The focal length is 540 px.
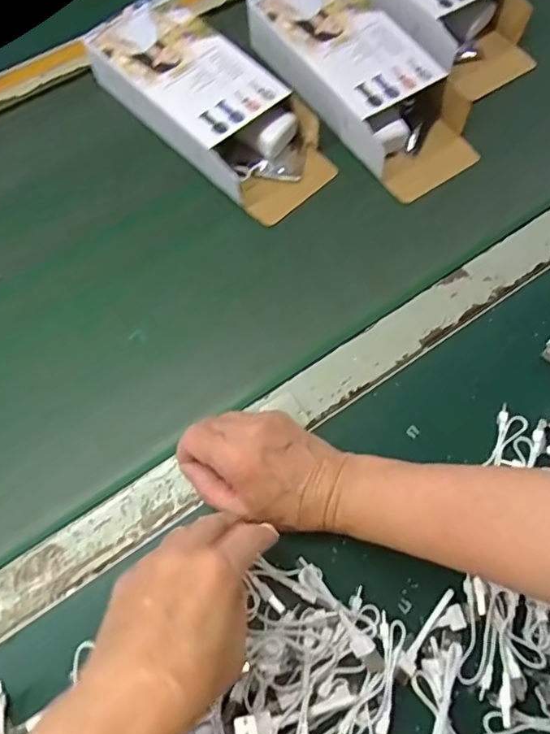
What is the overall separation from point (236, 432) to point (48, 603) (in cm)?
17.8

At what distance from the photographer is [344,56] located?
0.499 meters

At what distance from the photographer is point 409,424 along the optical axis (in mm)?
415

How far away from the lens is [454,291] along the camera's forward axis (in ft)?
1.510

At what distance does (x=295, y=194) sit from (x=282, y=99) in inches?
3.27

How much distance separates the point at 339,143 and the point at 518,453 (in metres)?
0.326

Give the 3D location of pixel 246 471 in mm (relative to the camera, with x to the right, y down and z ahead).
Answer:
(-18, 67, 349)

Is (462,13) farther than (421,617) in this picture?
Yes

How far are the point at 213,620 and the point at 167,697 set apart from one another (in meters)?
0.038

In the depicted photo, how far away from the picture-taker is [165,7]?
1.709ft

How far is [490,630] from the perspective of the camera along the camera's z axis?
35.5cm

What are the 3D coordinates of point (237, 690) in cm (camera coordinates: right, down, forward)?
(-2.3, 19.6, 32.9)

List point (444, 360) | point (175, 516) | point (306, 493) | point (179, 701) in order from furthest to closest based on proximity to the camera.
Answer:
point (444, 360)
point (175, 516)
point (306, 493)
point (179, 701)

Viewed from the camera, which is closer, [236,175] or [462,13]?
[236,175]

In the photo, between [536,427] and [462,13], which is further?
[462,13]

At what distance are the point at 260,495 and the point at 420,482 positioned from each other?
0.336 feet

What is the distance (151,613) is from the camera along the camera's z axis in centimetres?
25.5

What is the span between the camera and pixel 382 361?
439mm

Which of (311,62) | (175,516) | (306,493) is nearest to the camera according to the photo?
(306,493)

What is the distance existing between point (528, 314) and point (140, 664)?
1.247 feet

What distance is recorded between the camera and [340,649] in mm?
350

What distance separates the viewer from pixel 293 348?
2.003 feet

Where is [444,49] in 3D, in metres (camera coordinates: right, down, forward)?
(0.161, -0.301, 0.513)
